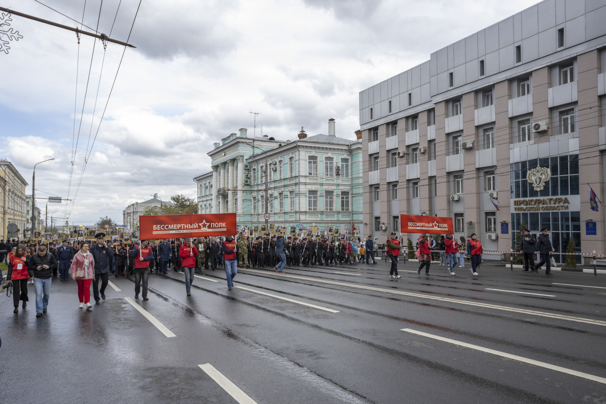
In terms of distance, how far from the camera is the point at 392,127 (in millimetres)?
37750

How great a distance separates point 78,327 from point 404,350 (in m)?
6.29

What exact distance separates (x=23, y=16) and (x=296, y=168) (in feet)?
146

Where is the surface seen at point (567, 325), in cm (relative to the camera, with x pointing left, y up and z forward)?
(-484, -226, 808)

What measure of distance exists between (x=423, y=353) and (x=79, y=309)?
8.47m

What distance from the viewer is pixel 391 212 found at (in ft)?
124

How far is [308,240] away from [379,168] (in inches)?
587

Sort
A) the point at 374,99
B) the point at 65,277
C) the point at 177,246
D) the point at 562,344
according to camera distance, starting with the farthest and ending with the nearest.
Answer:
the point at 374,99
the point at 177,246
the point at 65,277
the point at 562,344

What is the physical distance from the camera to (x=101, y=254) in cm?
1164

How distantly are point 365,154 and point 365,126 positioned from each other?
2506 mm

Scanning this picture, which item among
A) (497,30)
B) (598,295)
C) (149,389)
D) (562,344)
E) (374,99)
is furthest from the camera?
(374,99)

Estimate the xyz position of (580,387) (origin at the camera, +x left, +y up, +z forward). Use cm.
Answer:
(-311, -208, 494)

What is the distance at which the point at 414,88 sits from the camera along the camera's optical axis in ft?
114

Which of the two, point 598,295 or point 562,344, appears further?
point 598,295

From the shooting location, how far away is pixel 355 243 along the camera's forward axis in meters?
28.0

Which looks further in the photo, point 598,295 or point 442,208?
point 442,208

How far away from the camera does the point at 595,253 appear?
774 inches

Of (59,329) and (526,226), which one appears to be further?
(526,226)

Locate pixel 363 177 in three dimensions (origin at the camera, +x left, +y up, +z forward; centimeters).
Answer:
(-558, 228, 4053)

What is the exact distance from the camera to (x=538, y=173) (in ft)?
82.6

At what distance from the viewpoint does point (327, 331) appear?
7.88 meters

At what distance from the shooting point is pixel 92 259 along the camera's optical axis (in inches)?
432

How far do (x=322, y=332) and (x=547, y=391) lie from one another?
12.4 feet
